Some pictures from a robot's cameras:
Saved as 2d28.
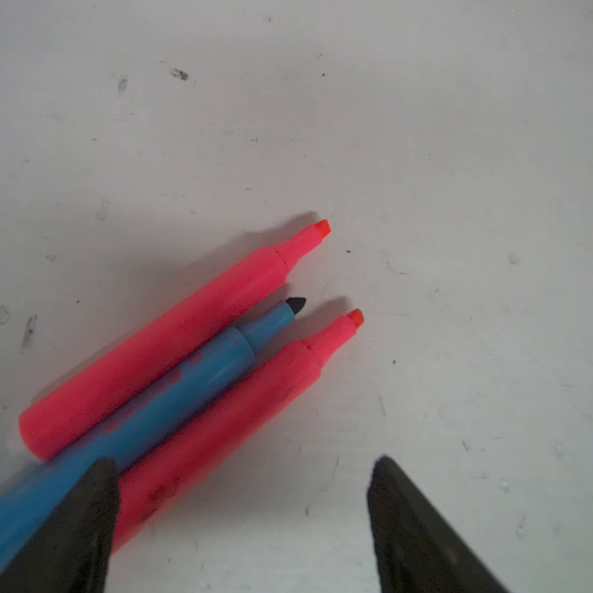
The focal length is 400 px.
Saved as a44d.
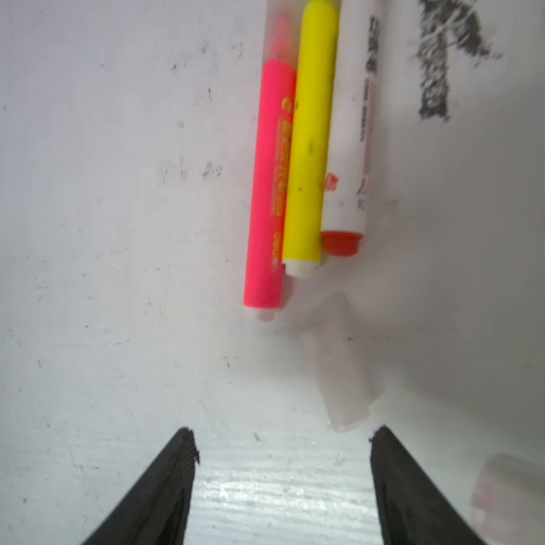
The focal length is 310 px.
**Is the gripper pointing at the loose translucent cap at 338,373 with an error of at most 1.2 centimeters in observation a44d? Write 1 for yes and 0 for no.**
0

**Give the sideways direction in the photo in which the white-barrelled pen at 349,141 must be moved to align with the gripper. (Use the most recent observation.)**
left

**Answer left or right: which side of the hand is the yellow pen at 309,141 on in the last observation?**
right

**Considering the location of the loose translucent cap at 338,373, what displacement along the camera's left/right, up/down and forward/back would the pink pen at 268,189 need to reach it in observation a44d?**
2.8 centimeters to the right, 6.9 centimeters down and 0.1 centimeters forward

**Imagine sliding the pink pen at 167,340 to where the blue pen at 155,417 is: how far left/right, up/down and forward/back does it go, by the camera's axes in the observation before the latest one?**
0.2 centimeters to the left, 2.0 centimeters down and 0.7 centimeters back

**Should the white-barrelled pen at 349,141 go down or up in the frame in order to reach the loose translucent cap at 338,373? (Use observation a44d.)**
down

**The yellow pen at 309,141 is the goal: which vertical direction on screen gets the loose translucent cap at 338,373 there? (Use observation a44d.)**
up

